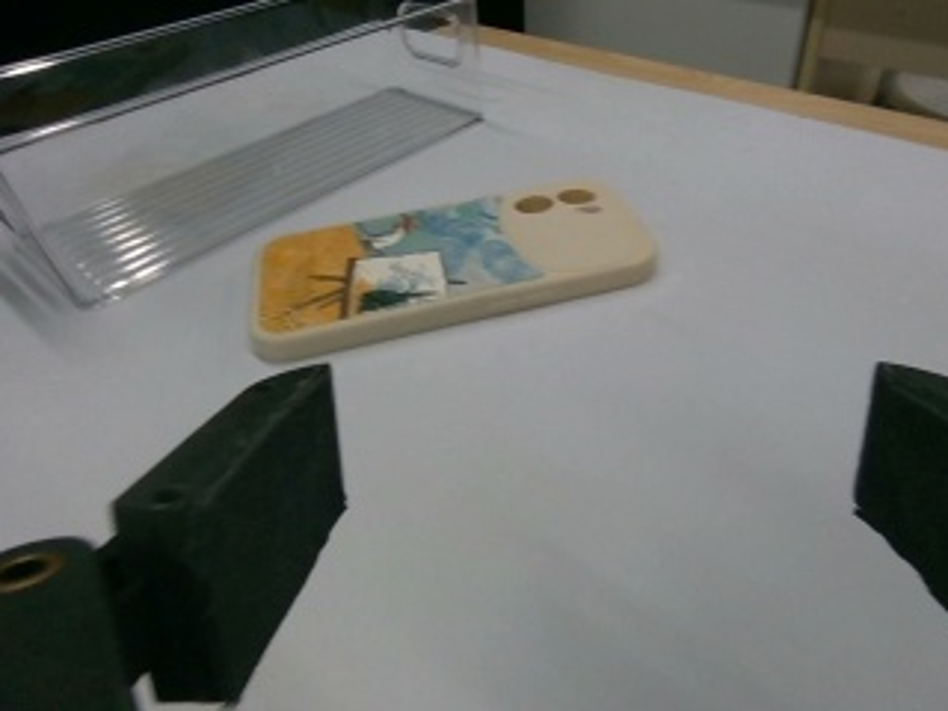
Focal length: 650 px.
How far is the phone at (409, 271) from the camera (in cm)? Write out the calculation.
Physical span ~ 16.6 cm
Edge pixels: (253, 305), (639, 222)
Span in pixels = sqrt((639 - 253)**2 + (305 - 222)**2) = 395 px
Depth = focal length * physical span / span in pixels = 650 * 16.6 / 395 = 27.3 cm
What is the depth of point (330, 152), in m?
0.343
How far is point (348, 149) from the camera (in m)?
0.350
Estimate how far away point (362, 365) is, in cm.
24.3
